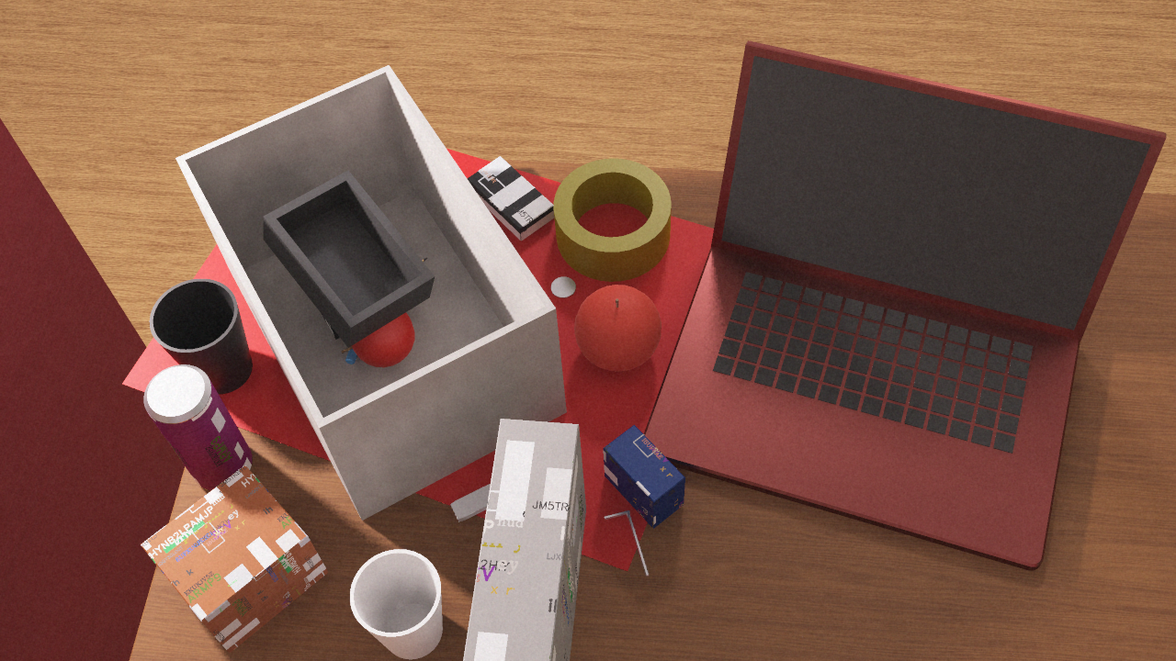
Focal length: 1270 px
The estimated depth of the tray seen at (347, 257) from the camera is 1126 mm.
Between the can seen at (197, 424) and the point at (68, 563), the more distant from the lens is the point at (68, 563).
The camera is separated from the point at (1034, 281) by 1114 mm.
